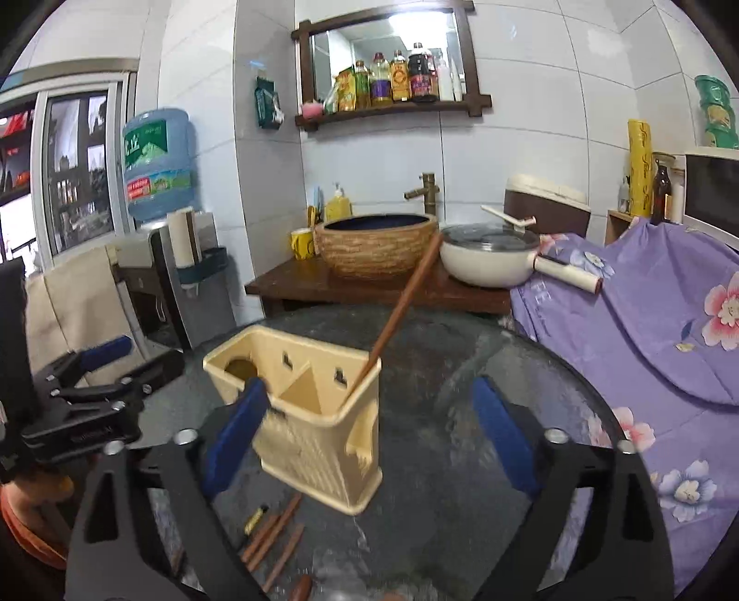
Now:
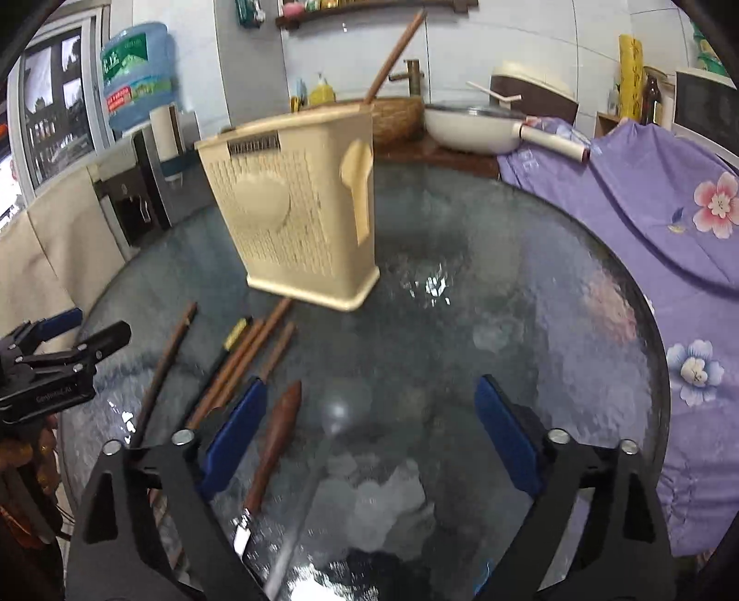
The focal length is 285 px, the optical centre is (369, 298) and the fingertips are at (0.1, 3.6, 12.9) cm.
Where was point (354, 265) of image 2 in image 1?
[355, 482]
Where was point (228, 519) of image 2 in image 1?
out of view
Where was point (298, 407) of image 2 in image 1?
[309, 596]
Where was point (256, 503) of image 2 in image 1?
out of view
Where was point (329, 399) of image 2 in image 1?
[334, 590]
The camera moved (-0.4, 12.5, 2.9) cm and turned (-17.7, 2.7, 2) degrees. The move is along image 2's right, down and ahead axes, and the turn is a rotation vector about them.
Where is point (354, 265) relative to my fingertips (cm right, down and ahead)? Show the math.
Same point in image 1: (355, 482)
Lens distortion: too large to triangulate
Estimated depth: about 22.3 cm
Right of the camera = (x - centre x) * depth / focal length = (354 - 369) * 22.3 / 285 = -1.2 cm
Down from the camera = (y - centre y) * depth / focal length = (265 - 298) * 22.3 / 285 = -2.6 cm
Offset = (right, down, depth) - fingertips = (-1.2, -2.6, 22.3) - (0.1, 3.6, 12.9) = (-1.3, -6.2, 9.4) cm
Between the fingers? no
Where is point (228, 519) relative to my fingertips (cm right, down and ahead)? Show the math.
Same point in image 1: out of view, so can't triangulate
Estimated depth: about 11.5 cm
Right of the camera: about -8.4 cm
Down from the camera: about 13.2 cm
Offset = (right, down, depth) - fingertips = (-8.4, 13.2, 11.5) - (0.1, 3.6, 12.9) = (-8.5, 9.6, -1.4) cm
Between the fingers? no
